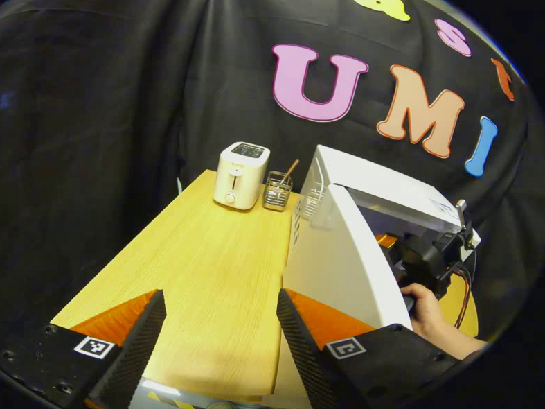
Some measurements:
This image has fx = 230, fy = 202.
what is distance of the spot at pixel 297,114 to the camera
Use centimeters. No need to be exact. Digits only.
72
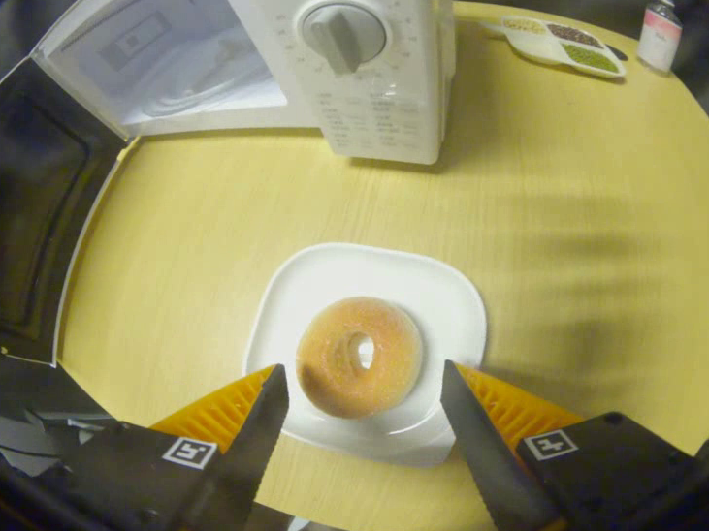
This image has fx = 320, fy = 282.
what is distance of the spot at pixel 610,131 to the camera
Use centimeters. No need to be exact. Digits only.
19
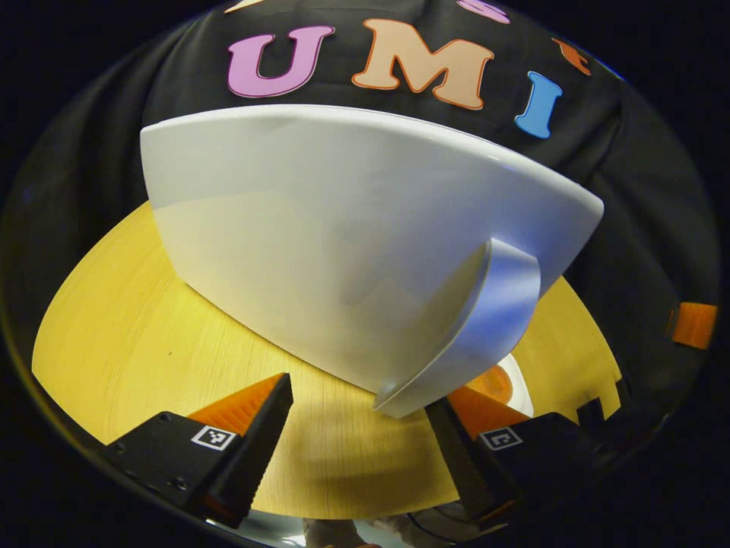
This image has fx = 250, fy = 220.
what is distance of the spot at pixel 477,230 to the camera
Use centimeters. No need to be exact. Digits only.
7
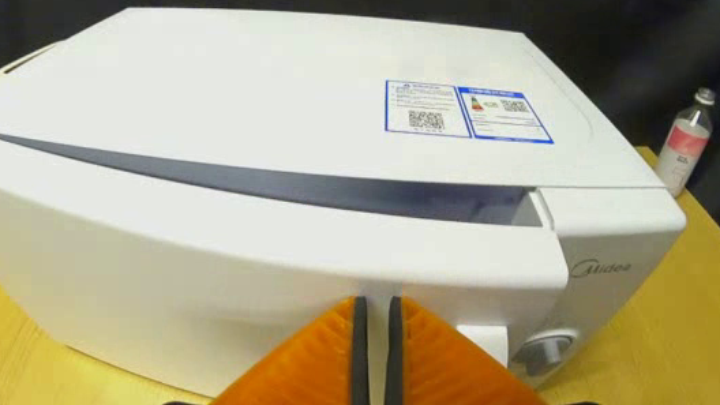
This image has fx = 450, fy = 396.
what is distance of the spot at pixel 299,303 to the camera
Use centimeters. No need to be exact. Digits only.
16
